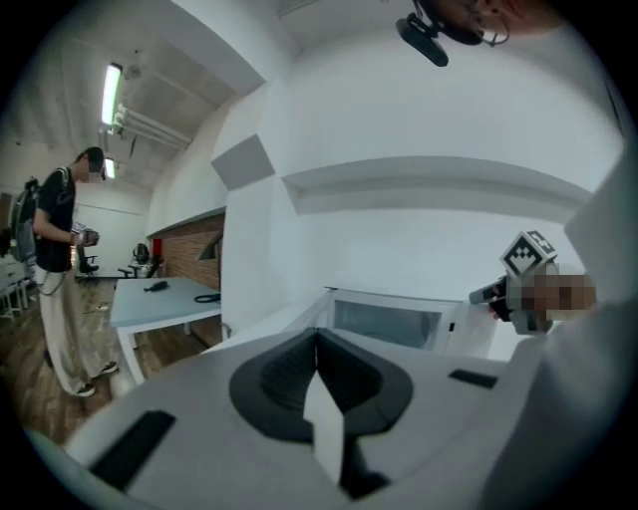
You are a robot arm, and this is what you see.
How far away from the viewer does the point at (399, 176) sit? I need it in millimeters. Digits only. 587
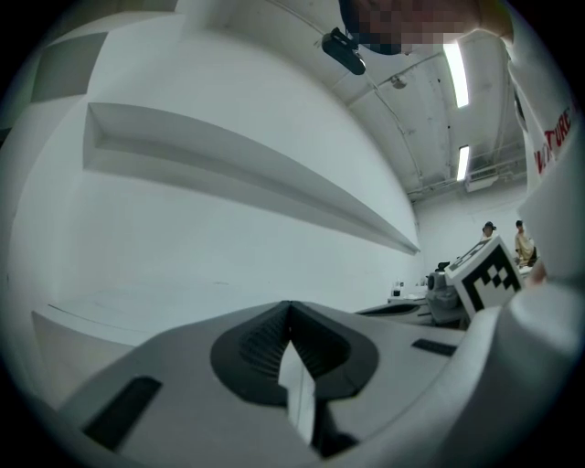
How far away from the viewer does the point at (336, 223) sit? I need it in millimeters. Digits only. 842
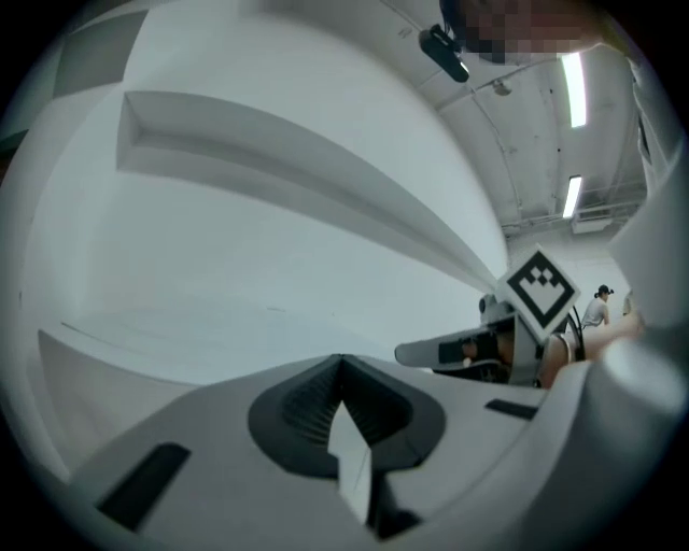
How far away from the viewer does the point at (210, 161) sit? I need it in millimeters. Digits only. 321
